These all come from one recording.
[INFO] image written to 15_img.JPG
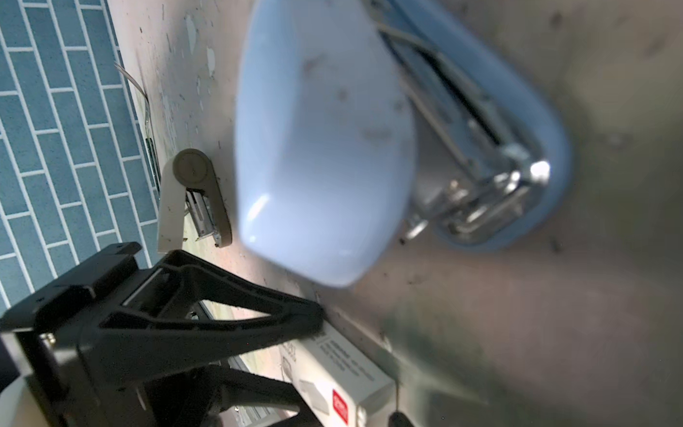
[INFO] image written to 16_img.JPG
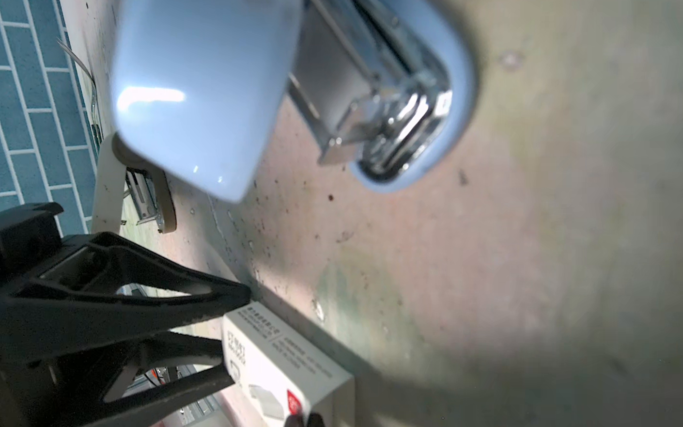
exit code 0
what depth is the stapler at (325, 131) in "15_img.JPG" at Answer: 3.7 centimetres
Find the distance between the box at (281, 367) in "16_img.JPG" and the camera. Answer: 9.3 centimetres
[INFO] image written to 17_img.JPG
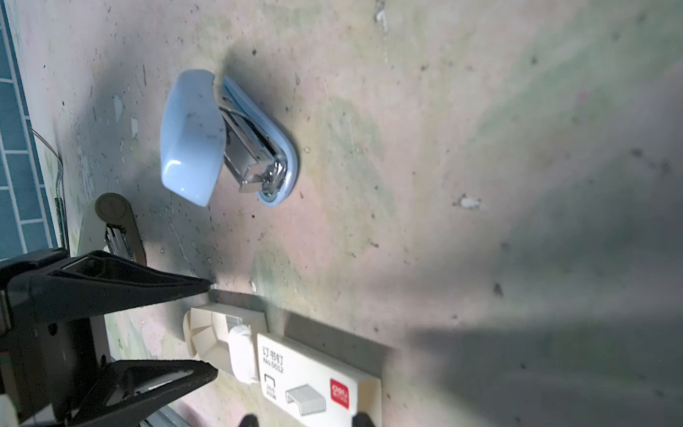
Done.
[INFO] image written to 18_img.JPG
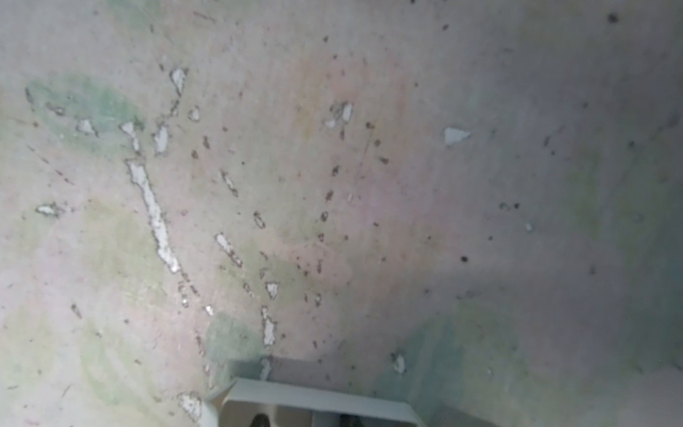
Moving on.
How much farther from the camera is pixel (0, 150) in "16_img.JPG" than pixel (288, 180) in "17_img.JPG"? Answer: 36.7 centimetres
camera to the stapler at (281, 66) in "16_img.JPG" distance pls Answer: 3.4 centimetres
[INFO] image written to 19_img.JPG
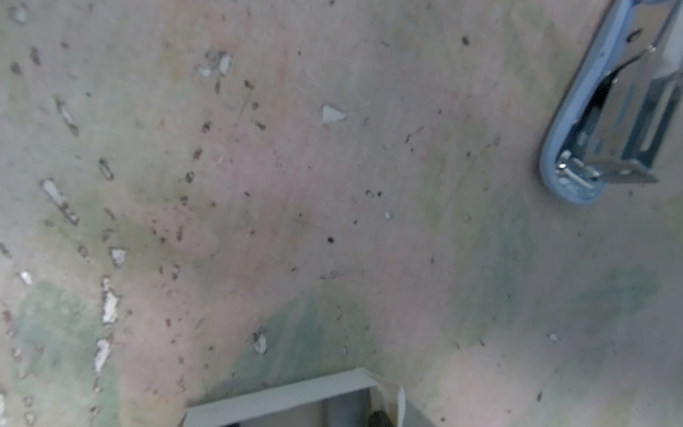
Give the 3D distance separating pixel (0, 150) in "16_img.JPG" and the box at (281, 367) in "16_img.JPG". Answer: 70.8 centimetres
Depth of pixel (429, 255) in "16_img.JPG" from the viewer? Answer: 6.6 centimetres
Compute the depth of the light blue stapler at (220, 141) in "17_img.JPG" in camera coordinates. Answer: 10.7 centimetres
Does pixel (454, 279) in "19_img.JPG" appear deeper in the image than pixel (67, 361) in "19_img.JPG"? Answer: yes
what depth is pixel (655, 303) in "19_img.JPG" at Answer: 15.0 centimetres
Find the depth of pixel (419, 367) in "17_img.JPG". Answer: 10.7 centimetres
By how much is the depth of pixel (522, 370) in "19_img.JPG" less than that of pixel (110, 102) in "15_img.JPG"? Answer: 47.0 centimetres
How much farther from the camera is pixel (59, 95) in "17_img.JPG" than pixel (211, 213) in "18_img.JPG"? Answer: 27.9 centimetres
